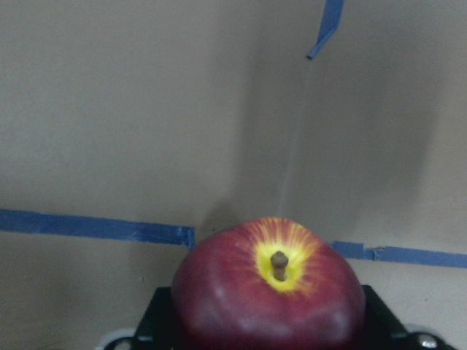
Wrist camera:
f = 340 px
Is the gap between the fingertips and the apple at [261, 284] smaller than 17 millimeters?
No
